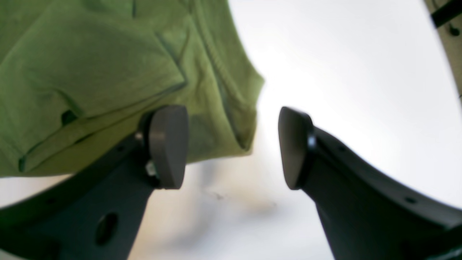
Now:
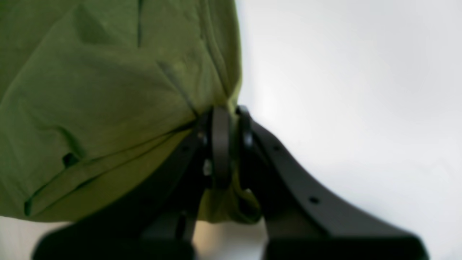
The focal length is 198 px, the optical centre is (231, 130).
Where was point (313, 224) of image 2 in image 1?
on the gripper
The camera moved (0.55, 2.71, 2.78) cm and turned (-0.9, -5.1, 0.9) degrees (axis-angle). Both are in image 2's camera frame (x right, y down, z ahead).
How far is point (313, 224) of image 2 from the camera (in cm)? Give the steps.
In image 1: it moves with the camera, so can't triangulate
Estimated depth ≈ 5.1 cm
